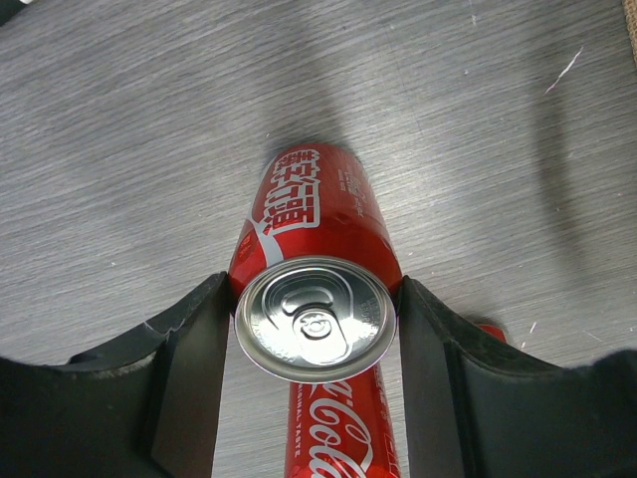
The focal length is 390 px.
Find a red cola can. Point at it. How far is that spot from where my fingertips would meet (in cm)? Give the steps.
Where the fingertips would meet: at (312, 285), depth: about 14.9 cm
Red cola can: at (315, 269), depth: about 12.1 cm
Ahead = object depth - fingertip depth = 12.1 - 14.9 = -2.8 cm
Right of the fingertips: about 0.1 cm
Down from the fingertips: about -0.8 cm
Straight-line distance = sqrt(ahead^2 + right^2 + down^2) = sqrt((-2.8)^2 + 0.1^2 + (-0.8)^2) = 2.9 cm
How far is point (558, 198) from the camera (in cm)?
23.2
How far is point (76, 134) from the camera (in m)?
0.210
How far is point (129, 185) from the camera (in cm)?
22.5
